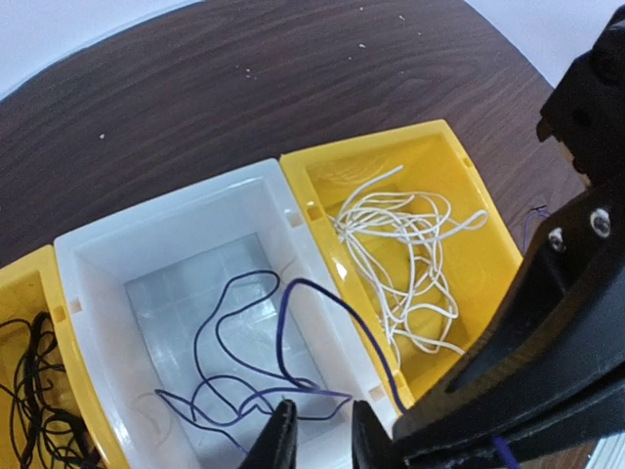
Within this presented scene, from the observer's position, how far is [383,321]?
0.729 ft

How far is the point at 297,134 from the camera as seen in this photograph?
26.2 cm

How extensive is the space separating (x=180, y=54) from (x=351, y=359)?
30.6cm

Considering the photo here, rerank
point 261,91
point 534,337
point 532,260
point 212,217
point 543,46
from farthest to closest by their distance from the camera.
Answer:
point 543,46 > point 261,91 > point 212,217 > point 532,260 > point 534,337

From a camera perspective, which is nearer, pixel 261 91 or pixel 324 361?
pixel 324 361

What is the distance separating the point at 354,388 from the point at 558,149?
1.401 ft

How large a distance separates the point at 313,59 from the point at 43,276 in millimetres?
297

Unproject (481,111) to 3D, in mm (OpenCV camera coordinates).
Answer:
(190, -156, 335)

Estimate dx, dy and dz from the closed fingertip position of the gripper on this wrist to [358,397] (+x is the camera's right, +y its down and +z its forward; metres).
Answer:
(0.017, 0.019, 0.049)

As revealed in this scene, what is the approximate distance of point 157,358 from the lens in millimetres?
186

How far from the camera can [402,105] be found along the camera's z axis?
30.3 centimetres

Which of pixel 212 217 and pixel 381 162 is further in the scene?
pixel 381 162

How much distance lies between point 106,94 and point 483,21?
575 millimetres

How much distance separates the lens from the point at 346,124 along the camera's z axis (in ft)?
0.91

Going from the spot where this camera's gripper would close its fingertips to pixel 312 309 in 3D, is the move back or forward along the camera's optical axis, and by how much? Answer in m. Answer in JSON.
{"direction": "forward", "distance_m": 0.063}

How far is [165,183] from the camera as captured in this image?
0.734ft

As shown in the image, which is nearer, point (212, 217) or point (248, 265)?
point (212, 217)

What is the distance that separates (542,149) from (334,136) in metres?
0.29

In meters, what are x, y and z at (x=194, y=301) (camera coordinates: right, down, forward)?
(-0.083, 0.037, 0.203)

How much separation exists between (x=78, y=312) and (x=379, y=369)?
0.455 ft

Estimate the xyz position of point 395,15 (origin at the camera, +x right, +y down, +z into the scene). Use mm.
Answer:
(101, -309, 363)

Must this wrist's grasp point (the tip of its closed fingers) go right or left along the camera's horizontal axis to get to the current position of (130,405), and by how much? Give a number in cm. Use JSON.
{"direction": "left", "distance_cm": 8.7}

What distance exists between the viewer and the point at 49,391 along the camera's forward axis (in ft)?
0.51

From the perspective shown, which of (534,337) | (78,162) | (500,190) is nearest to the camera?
(534,337)

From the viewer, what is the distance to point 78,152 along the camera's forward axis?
213mm

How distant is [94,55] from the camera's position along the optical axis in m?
0.24

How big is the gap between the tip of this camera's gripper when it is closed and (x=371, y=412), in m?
0.02
